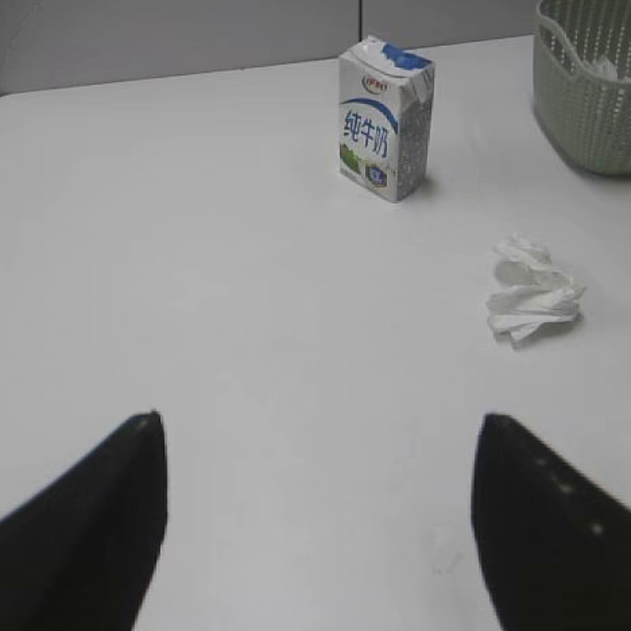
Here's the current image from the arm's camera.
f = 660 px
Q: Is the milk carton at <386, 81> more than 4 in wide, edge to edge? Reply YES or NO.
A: NO
